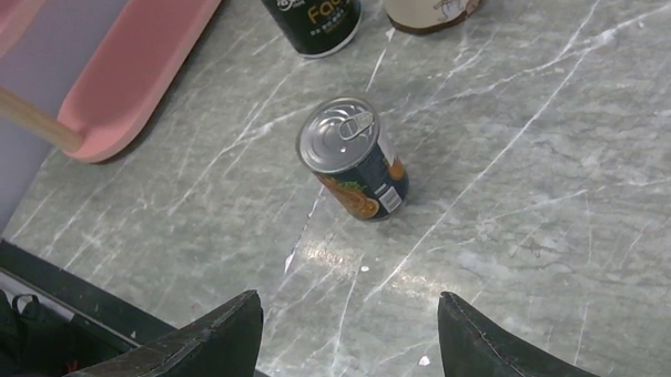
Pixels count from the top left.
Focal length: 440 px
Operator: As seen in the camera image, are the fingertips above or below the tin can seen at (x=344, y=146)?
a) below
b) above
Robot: a
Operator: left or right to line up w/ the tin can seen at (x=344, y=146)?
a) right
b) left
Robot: b
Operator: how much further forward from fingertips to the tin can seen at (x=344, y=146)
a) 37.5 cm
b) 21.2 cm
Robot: b
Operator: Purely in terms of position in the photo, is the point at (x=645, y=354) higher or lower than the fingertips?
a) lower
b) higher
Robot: a
